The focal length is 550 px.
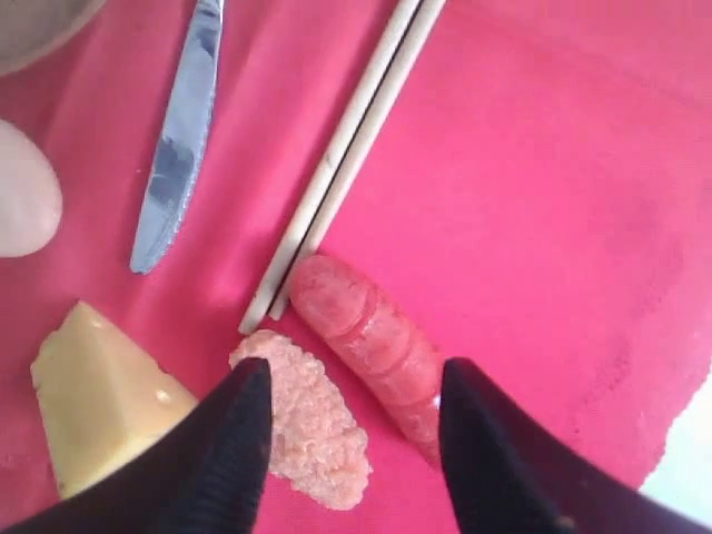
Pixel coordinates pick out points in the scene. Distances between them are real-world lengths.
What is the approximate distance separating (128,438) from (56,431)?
0.036 meters

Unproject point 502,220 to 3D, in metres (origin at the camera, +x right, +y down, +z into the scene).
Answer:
(0.055, -0.009, 0.203)

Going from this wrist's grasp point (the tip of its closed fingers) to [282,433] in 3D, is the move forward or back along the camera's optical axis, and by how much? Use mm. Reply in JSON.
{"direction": "forward", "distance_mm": 72}

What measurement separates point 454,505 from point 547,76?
15.2 cm

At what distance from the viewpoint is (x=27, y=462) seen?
0.219 m

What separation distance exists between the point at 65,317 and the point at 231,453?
0.520ft

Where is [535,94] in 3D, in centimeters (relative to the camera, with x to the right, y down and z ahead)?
(6.6, -5.4, 19.9)

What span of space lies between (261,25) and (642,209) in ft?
0.505

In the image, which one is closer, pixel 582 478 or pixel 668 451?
pixel 582 478

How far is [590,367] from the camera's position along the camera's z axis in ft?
0.676

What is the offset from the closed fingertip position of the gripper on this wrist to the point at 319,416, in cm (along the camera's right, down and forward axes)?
(-1.2, 3.0, 7.8)

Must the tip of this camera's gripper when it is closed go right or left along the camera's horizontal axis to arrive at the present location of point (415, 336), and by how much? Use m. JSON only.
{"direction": "right", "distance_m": 0.023}

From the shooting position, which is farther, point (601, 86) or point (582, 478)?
point (601, 86)

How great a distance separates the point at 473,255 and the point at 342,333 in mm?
57

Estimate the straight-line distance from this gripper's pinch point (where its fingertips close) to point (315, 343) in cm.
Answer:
9.2

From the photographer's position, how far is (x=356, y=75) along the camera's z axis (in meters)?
0.201

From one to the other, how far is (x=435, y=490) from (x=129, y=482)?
16.6 centimetres

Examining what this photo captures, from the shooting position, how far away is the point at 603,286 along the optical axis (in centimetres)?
20.3

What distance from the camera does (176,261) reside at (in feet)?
0.692

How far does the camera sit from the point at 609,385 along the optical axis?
206mm

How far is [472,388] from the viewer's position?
0.100 meters

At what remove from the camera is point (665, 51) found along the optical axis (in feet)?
0.639

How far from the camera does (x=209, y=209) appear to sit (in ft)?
0.684

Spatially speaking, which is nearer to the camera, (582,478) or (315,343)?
(582,478)

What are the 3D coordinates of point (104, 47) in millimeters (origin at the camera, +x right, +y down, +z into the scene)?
(-93, -74, 206)
